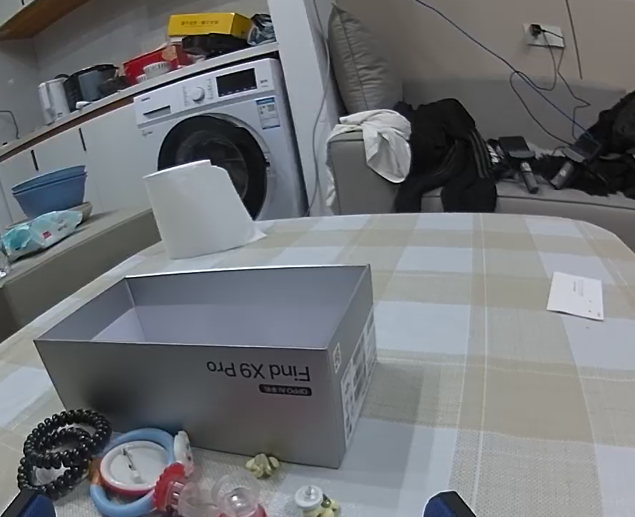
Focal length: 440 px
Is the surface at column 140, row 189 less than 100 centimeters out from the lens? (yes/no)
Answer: No
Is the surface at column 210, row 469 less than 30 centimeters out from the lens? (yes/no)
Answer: Yes
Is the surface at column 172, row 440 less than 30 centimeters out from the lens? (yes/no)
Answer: Yes
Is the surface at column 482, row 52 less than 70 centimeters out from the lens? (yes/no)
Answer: No
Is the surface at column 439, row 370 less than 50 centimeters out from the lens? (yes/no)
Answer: Yes
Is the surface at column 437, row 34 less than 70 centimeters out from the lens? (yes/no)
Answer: No
